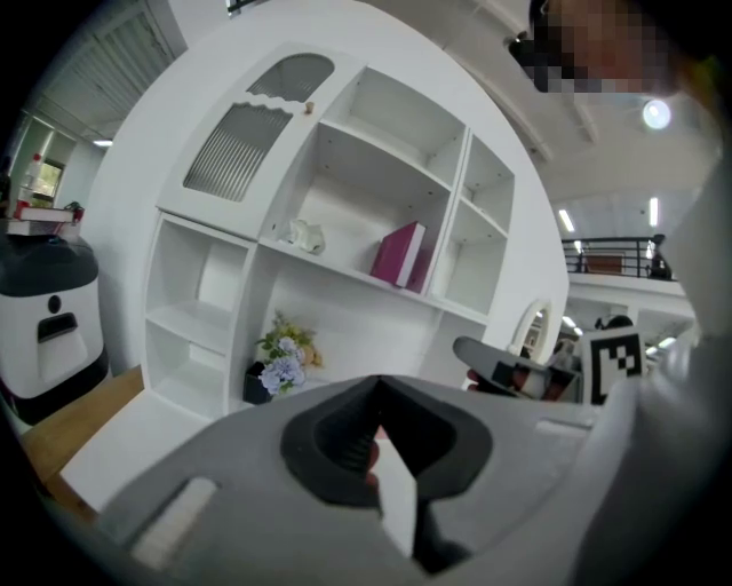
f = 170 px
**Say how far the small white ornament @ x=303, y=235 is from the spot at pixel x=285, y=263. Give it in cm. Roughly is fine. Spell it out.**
seventeen centimetres

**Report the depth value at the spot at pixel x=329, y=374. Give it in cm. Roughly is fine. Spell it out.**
sixty-three centimetres

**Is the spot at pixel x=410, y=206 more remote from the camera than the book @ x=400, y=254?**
yep

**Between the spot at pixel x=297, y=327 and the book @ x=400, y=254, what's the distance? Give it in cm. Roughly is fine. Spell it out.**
forty-two centimetres

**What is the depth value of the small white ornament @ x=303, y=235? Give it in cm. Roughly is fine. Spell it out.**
forty-three centimetres

